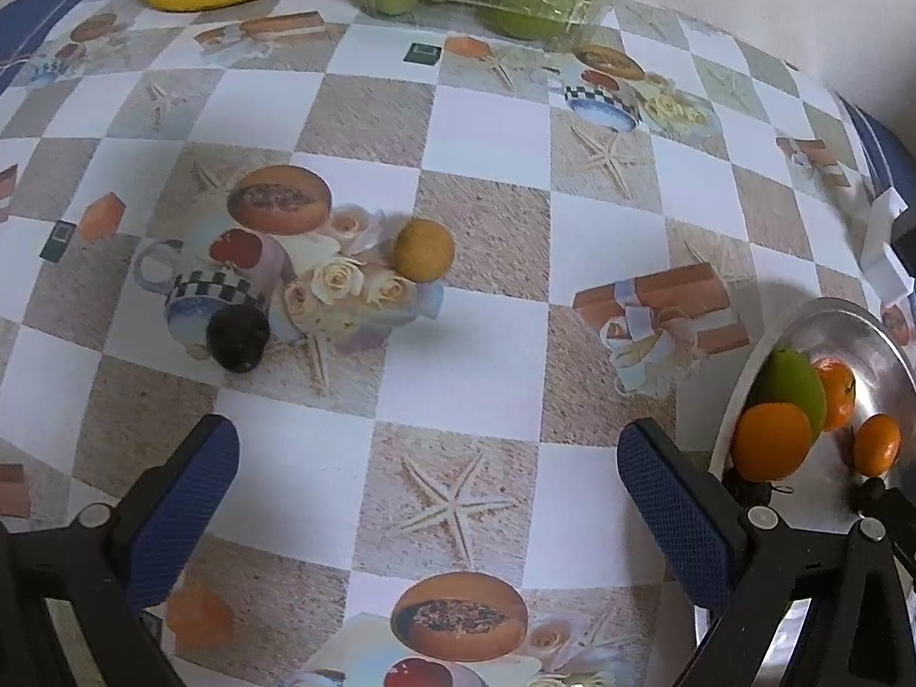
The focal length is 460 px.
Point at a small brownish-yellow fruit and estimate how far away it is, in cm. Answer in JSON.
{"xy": [422, 252], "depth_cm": 18.6}
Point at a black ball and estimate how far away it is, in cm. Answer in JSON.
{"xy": [236, 333], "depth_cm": 16.5}
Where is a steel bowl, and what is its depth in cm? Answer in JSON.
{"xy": [815, 323], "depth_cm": 17.5}
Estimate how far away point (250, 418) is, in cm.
17.1
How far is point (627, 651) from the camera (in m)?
0.135
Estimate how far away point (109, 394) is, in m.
0.168
